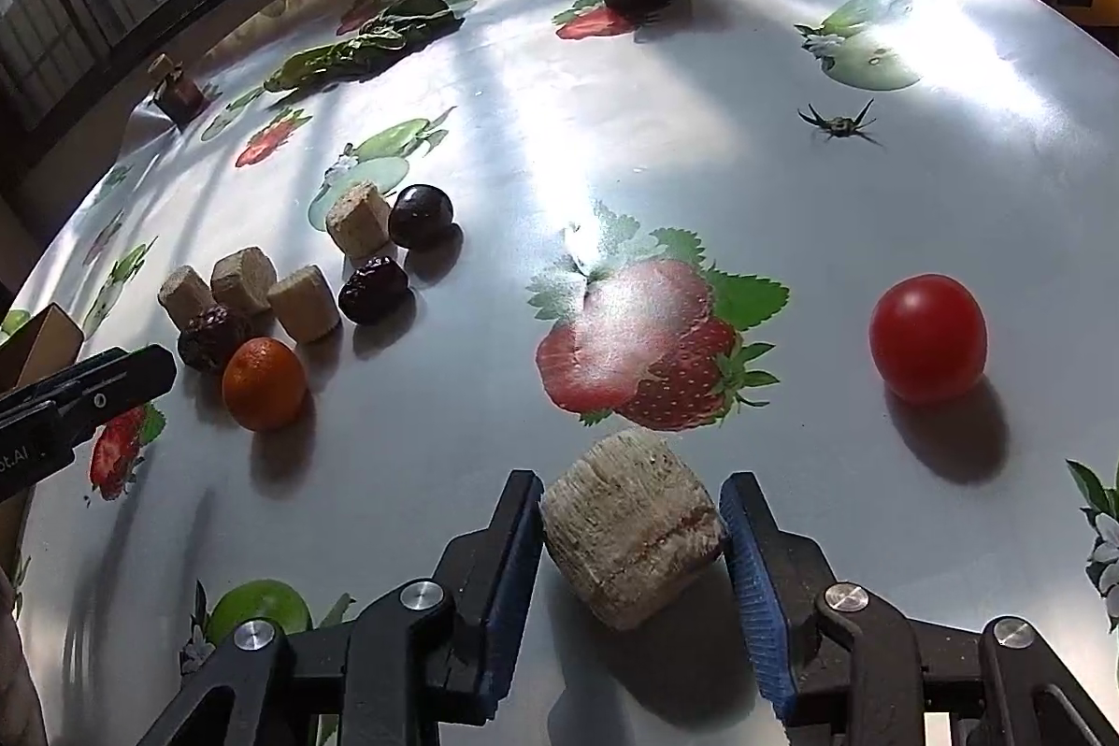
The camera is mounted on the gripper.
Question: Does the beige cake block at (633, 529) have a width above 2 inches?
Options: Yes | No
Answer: No

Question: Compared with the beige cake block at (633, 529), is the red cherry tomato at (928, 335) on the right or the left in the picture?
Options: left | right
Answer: right

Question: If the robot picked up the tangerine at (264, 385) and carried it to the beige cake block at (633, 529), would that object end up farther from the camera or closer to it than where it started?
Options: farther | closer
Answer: closer

